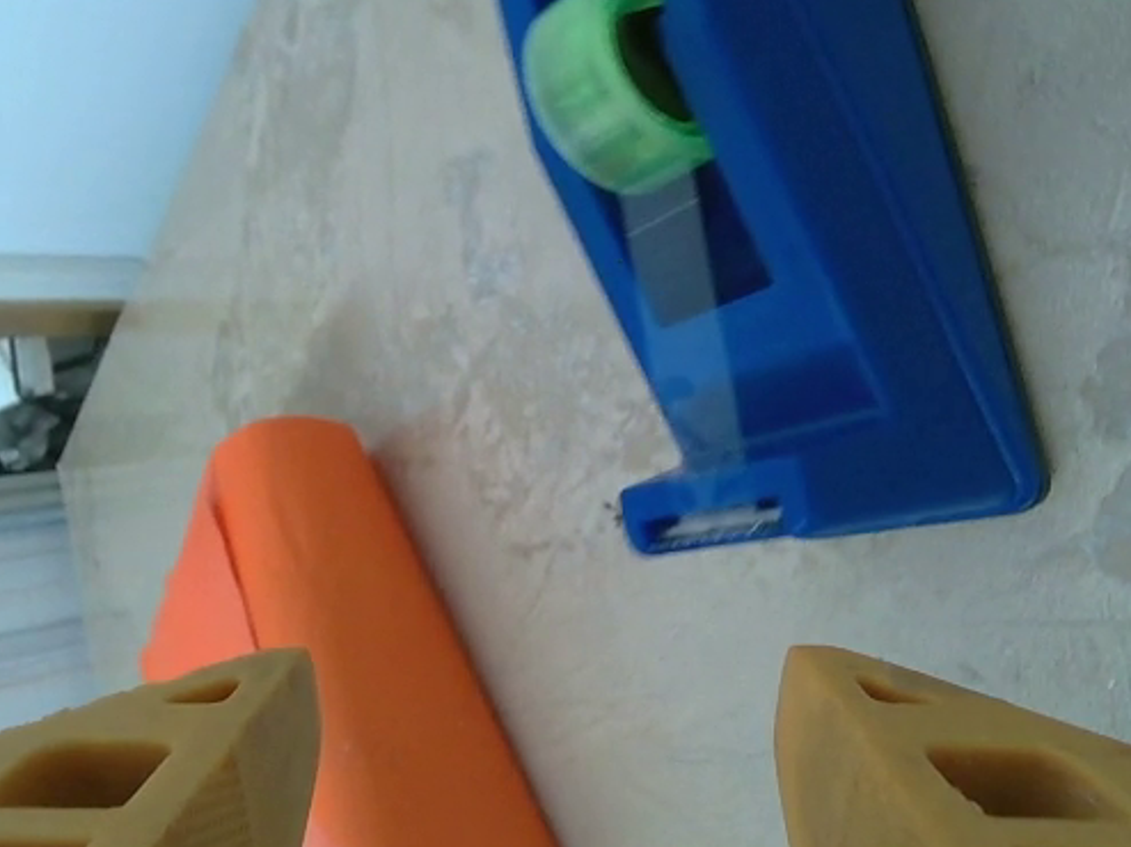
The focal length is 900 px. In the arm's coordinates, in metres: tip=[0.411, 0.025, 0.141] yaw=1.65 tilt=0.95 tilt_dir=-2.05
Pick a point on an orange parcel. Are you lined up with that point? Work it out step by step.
Orange parcel: pixel (367, 690)
Going straight down, the gripper lands at: (1059, 527)
Offset right in the image ≈ -0.194 m
Offset up in the image ≈ -0.079 m
Image right, in the arm's axes = (cos(yaw), sin(yaw)) = (cos(1.65), sin(1.65)) = (-0.079, 0.997)
Image up, in the arm's axes = (-sin(yaw), cos(yaw)) = (-0.997, -0.079)
Move = offset right * image right + offset up * image up = -0.194 * (-0.079, 0.997) + (-0.079) * (-0.997, -0.079) = (0.094, -0.187) m
Target = tip + move = (0.411, 0.025) + (0.094, -0.187) = (0.505, -0.162) m
Length of the move = sqrt(0.094^2 + (-0.187)^2) = 0.209 m
Lined up (within 0.02 m)? 0.209 >= 0.02, so no
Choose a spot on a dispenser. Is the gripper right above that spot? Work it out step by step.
Dispenser: pixel (804, 232)
Going straight down, the gripper lands at: (1059, 527)
Offset right in the image ≈ -0.020 m
Offset up in the image ≈ 0.055 m
Image right, in the arm's axes = (cos(yaw), sin(yaw)) = (cos(1.65), sin(1.65)) = (-0.079, 0.997)
Image up, in the arm's axes = (-sin(yaw), cos(yaw)) = (-0.997, -0.079)
Move = offset right * image right + offset up * image up = -0.020 * (-0.079, 0.997) + 0.055 * (-0.997, -0.079) = (-0.053, -0.024) m
Target = tip + move = (0.411, 0.025) + (-0.053, -0.024) = (0.358, 0.001) m
Length of the move = sqrt((-0.053)^2 + (-0.024)^2) = 0.058 m
Lined up (within 0.02 m)? 0.058 >= 0.02, so no
